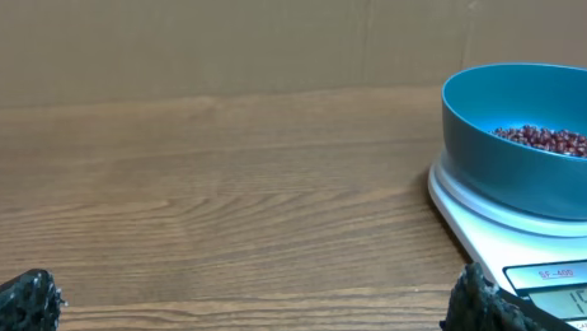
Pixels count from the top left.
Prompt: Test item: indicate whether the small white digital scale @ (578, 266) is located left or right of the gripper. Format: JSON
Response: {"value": "right"}

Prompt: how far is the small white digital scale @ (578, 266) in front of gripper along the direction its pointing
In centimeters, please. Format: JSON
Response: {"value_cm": 14.7}

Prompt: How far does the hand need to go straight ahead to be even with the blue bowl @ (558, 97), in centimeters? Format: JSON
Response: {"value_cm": 28.5}

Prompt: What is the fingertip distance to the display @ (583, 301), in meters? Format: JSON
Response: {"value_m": 0.275}

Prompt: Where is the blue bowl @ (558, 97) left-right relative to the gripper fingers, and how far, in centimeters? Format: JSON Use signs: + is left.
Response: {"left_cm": -27.2}

